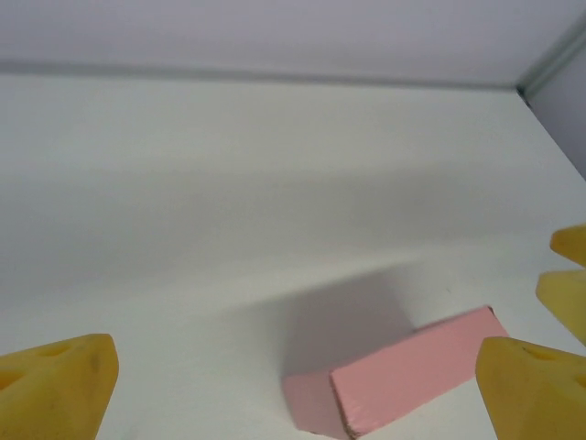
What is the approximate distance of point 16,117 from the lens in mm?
361

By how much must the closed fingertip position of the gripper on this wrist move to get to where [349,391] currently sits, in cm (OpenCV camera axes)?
(3.4, 6.9, 12.3)

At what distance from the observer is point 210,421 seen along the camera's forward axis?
27.8 centimetres

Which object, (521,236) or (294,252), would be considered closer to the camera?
(294,252)

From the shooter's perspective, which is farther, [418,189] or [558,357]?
[418,189]

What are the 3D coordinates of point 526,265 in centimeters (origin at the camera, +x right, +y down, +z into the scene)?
(30.4, 5.8, 45.9)

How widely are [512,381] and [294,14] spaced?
1.579 ft

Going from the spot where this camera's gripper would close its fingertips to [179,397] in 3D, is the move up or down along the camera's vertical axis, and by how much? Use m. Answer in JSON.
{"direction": "down", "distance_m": 0.104}

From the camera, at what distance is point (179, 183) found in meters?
0.38

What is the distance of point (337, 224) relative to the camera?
0.41 meters

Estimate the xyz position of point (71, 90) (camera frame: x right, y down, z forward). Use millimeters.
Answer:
(-243, -144, 396)

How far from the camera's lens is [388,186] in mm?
460

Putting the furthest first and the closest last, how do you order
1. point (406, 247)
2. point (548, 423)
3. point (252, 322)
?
point (406, 247), point (252, 322), point (548, 423)

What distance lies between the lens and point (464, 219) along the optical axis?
469 millimetres

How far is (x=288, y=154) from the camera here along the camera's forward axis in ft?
1.44

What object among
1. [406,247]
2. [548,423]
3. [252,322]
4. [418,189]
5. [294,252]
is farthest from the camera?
[418,189]

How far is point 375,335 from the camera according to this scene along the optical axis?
13.89 inches

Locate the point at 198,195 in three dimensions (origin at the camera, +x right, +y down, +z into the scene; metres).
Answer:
(-0.096, -0.025, 0.375)

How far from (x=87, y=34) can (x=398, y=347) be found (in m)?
0.46

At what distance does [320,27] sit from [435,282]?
36.0 cm

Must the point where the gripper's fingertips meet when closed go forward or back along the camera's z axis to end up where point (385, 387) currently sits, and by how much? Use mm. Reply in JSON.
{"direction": "forward", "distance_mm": 130}

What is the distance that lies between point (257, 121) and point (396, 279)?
0.25 meters

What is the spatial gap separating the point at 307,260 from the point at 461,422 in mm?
209

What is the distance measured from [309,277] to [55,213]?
0.24 m

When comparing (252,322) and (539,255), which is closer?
(252,322)

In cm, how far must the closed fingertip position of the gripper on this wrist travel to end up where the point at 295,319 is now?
25.2

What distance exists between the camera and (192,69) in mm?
466
